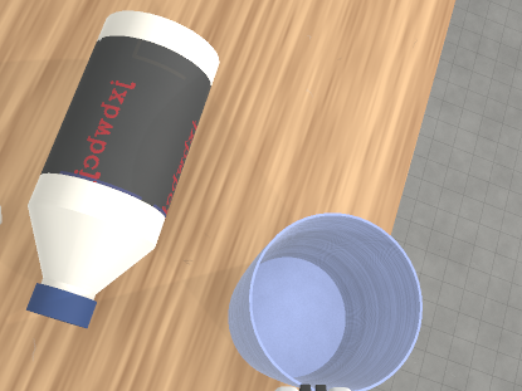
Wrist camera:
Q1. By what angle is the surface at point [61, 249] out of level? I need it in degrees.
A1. About 38°

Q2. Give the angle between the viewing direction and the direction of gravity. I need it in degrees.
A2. About 15°

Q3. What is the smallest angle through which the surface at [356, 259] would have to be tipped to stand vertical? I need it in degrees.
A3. About 2°

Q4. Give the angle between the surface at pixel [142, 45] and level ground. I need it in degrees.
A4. About 8°

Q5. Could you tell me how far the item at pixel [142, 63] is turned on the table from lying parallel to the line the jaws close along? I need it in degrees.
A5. About 75°

